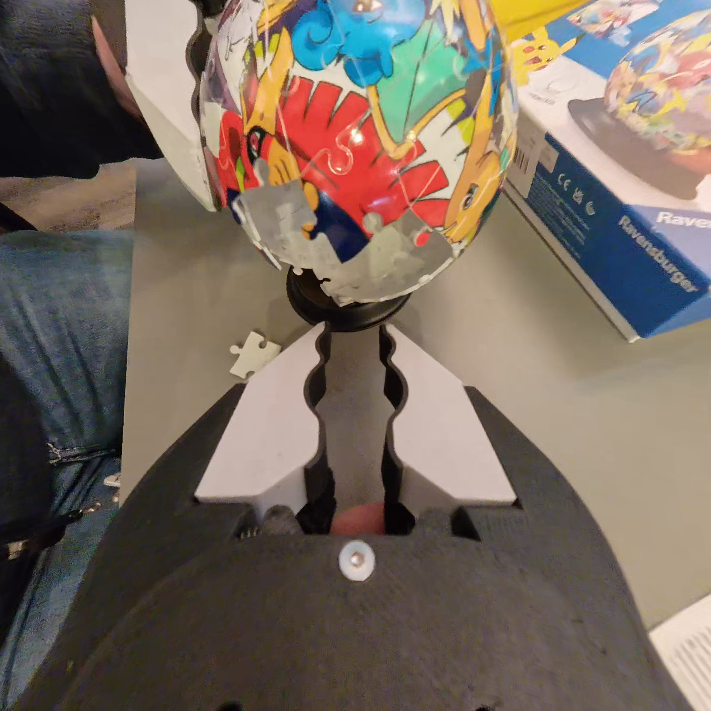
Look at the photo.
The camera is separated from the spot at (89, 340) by 26 cm.
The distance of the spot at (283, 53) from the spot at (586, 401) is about 17 cm.
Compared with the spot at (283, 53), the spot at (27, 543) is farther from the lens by 8 cm.
